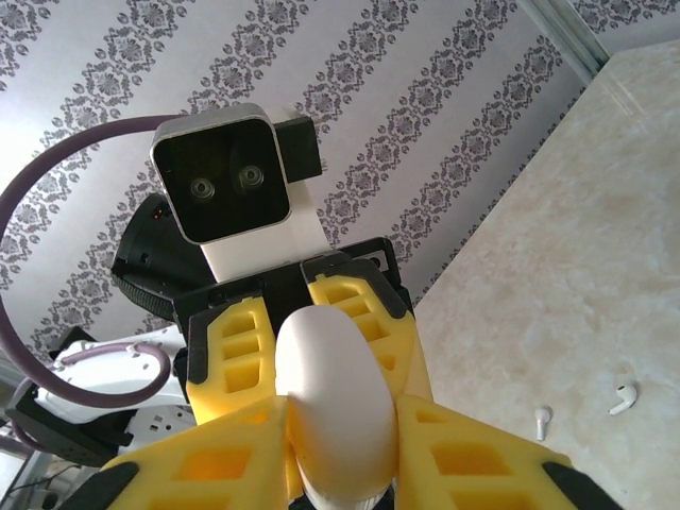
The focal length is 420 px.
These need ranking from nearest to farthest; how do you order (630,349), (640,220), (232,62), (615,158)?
(630,349) < (640,220) < (615,158) < (232,62)

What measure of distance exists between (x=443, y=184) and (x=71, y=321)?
694 mm

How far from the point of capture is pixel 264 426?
0.248ft

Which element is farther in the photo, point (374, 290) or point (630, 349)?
point (630, 349)

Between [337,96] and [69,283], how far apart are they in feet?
1.763

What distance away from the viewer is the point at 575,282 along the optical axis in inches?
20.09

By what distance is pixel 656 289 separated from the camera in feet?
1.391

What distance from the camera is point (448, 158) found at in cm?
76.7

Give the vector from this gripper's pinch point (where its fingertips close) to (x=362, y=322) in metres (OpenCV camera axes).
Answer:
(0.006, -0.017, 0.031)

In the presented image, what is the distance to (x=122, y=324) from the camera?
0.715m

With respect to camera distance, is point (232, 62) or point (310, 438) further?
point (232, 62)

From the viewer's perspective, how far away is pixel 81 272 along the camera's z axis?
677 mm

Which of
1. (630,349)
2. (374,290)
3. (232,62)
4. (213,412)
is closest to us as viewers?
(213,412)

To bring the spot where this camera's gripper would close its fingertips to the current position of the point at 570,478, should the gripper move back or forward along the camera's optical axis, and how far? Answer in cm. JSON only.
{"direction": "back", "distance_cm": 3.4}

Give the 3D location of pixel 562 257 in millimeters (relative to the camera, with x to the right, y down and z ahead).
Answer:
(293, -2, 547)

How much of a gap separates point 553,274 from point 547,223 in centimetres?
9.7

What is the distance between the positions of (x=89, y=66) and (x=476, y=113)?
632 millimetres

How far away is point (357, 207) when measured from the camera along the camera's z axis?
75.7cm

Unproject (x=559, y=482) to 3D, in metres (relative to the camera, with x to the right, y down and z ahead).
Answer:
(0.031, 0.031, 0.058)

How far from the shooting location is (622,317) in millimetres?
436

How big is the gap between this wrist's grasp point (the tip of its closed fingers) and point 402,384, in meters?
0.017

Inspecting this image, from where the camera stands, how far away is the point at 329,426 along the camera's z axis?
3.10 inches

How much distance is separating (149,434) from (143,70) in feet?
1.680

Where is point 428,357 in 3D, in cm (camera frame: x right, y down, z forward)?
(13.8, 15.3, 65.4)

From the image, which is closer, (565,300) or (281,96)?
(565,300)

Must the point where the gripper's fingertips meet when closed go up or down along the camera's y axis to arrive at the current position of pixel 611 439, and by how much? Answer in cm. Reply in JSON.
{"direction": "down", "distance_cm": 13.0}

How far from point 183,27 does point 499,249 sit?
0.590 metres
